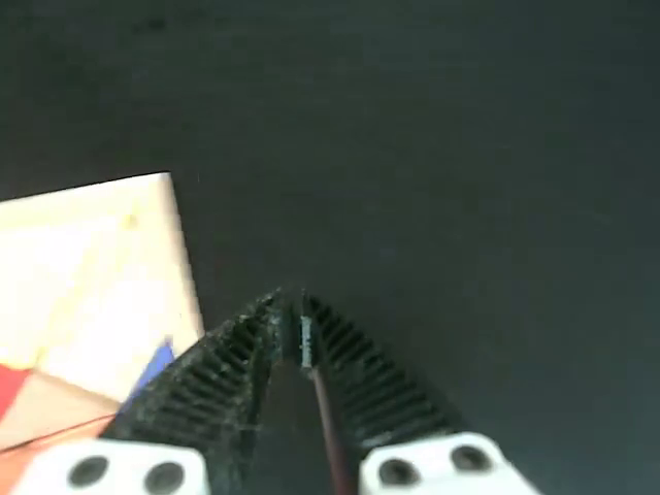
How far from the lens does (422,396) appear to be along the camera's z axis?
0.092 metres

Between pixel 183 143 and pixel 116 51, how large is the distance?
0.036m

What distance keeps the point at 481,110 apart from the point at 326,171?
0.245ft

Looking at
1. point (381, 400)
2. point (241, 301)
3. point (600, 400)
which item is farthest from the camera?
point (600, 400)

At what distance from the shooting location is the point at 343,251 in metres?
0.202

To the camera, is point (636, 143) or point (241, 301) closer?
point (241, 301)

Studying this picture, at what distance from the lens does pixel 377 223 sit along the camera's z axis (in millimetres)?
204

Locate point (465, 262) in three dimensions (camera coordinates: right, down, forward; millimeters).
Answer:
(60, 7, 223)

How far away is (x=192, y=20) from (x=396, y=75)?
0.079m

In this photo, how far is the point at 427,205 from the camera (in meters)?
0.209

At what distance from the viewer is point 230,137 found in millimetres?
175

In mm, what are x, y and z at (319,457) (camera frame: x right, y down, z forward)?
(-11, 100, 222)

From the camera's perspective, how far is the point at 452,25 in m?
0.190

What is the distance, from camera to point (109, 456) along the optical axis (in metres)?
0.075

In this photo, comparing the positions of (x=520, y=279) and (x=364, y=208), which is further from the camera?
(x=520, y=279)

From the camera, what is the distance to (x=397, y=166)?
20.0cm

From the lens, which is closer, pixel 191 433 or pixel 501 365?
pixel 191 433

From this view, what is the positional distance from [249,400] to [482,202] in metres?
0.159

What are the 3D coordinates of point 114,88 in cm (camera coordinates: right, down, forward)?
(-7.7, -5.4, 15.9)

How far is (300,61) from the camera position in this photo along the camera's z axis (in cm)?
17.5

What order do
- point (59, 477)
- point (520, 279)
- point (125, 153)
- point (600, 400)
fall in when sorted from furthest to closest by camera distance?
point (600, 400)
point (520, 279)
point (125, 153)
point (59, 477)

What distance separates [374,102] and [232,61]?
2.26 inches

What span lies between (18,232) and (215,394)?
0.115 metres
